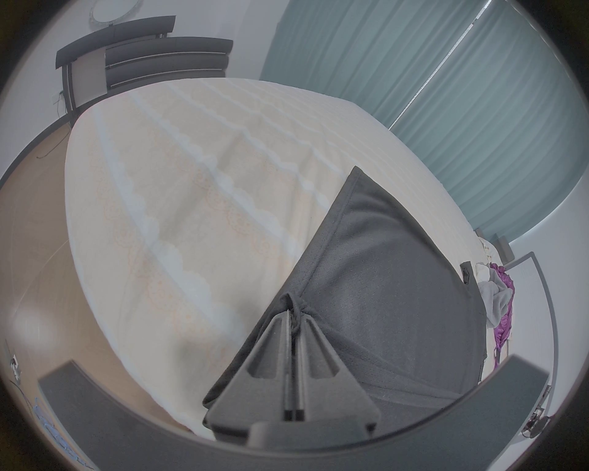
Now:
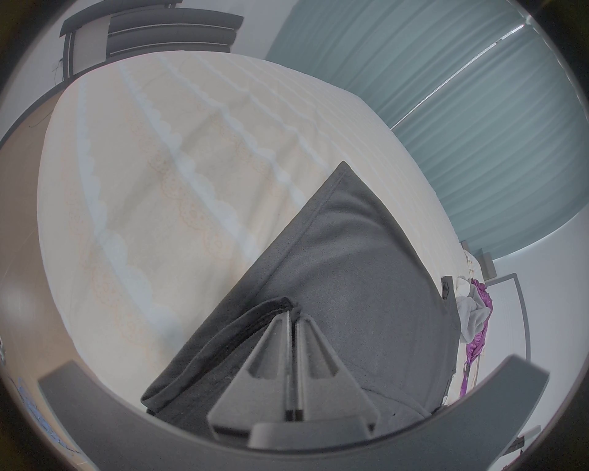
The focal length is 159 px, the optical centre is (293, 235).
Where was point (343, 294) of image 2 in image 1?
[375, 281]
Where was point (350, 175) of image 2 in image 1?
[363, 178]
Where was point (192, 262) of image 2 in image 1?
[246, 263]
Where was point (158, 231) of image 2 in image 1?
[211, 239]
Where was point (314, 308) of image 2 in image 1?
[354, 294]
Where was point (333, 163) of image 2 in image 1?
[346, 168]
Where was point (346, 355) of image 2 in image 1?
[386, 337]
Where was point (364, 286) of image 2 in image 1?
[392, 274]
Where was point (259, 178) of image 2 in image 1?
[288, 188]
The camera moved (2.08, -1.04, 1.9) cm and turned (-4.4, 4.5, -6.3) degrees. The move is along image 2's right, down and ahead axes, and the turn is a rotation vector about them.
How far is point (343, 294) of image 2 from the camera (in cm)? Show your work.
Match in image 1: (375, 281)
Lens distortion: too large to triangulate
Estimated depth ≈ 13.6 cm
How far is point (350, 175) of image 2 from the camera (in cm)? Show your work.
Match in image 1: (363, 178)
Lens distortion: too large to triangulate
Estimated depth ≈ 20.5 cm
